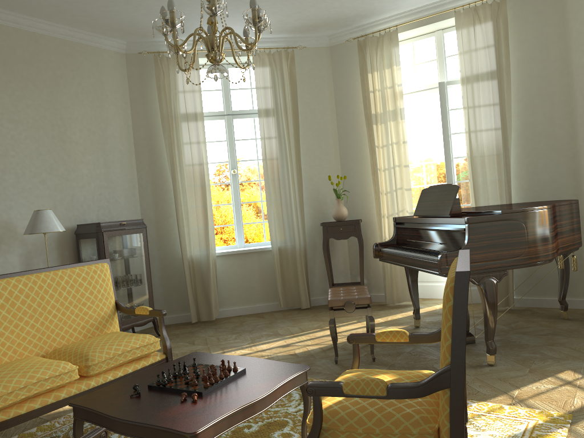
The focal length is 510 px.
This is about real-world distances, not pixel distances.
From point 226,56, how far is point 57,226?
3.15 metres

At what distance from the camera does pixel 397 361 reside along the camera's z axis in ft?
13.8

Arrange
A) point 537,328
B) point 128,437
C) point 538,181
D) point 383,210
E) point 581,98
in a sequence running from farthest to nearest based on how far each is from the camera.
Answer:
point 383,210, point 538,181, point 581,98, point 537,328, point 128,437

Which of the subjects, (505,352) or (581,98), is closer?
(505,352)

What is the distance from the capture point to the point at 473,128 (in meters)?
5.67

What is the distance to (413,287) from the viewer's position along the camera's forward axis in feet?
17.2

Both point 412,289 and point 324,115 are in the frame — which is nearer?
point 412,289

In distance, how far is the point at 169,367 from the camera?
9.59ft

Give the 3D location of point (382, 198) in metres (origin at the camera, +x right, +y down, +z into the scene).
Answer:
(1.15, -0.26, 6.40)

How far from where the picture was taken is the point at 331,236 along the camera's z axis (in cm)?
648

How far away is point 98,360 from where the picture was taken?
3120mm

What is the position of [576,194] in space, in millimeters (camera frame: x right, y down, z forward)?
(3005, -256, 5345)

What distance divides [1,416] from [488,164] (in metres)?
5.06

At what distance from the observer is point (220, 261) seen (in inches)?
261

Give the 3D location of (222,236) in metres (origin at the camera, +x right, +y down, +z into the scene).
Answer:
(-0.95, 0.25, 6.96)

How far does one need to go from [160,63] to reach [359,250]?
3.53m

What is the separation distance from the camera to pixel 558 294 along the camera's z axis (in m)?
5.51

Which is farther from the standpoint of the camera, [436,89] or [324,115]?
[324,115]

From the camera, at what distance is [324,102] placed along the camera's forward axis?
6.88 m

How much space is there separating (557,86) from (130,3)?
14.9ft

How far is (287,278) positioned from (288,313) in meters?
0.46

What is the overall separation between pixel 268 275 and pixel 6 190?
3219 mm

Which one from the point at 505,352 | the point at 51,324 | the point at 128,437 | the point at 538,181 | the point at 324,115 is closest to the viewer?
the point at 128,437
